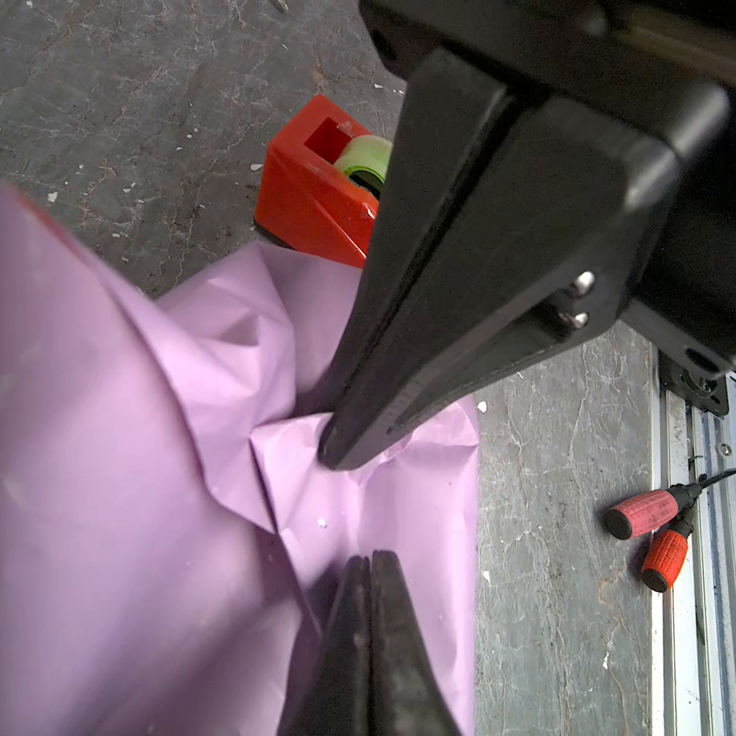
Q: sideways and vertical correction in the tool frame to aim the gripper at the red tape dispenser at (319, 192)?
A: left by 0.027 metres, up by 0.058 metres
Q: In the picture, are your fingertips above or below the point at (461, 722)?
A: above
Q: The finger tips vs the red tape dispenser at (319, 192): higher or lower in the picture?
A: lower
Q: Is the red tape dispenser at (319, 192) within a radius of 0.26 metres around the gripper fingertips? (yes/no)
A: yes
